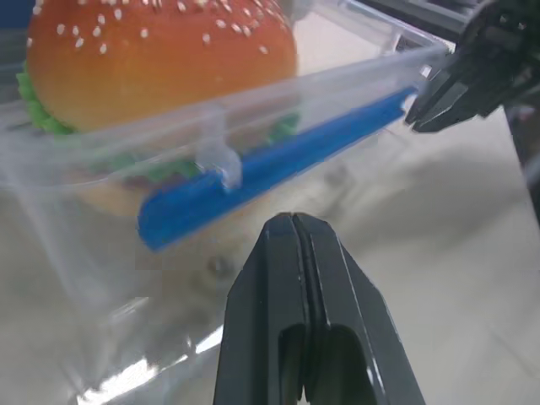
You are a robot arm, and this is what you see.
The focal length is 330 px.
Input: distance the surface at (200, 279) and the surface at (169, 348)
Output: 3.8 cm
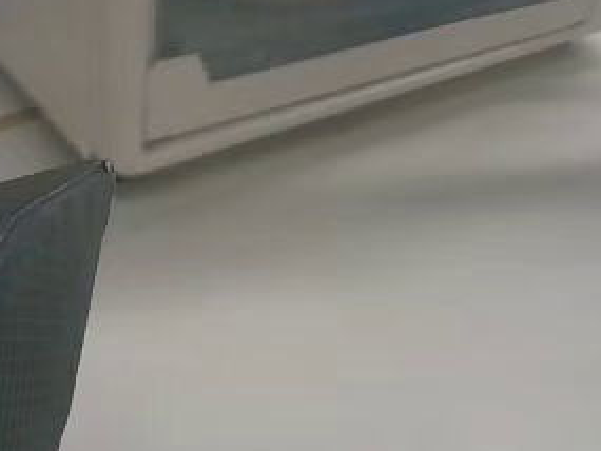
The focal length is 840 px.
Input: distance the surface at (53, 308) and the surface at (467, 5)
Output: 28.7 cm
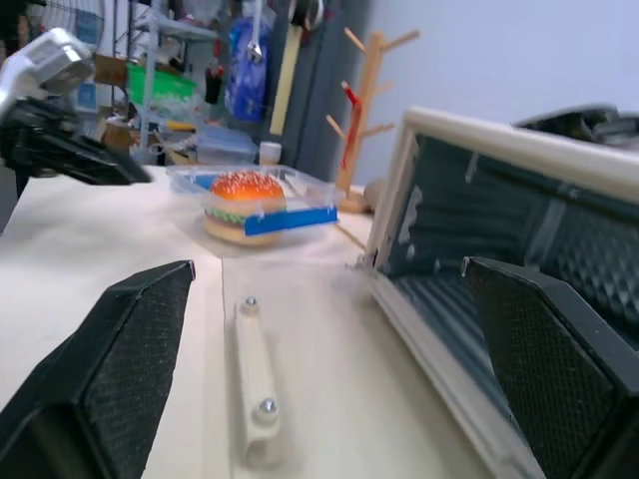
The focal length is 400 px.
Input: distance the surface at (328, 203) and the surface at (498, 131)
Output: 27.6 cm
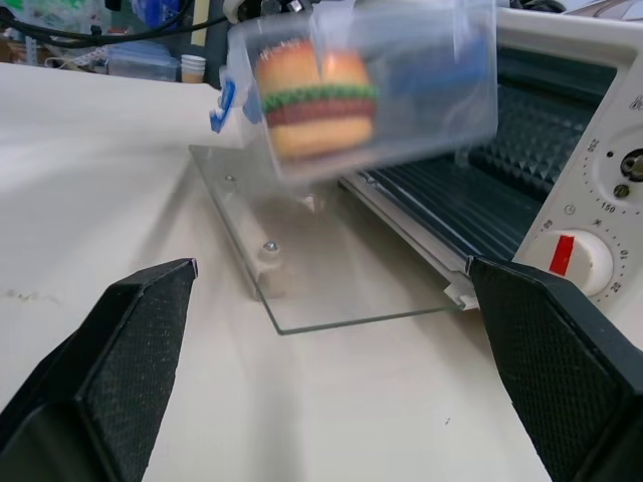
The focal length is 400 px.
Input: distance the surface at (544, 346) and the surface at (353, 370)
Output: 15.5 cm
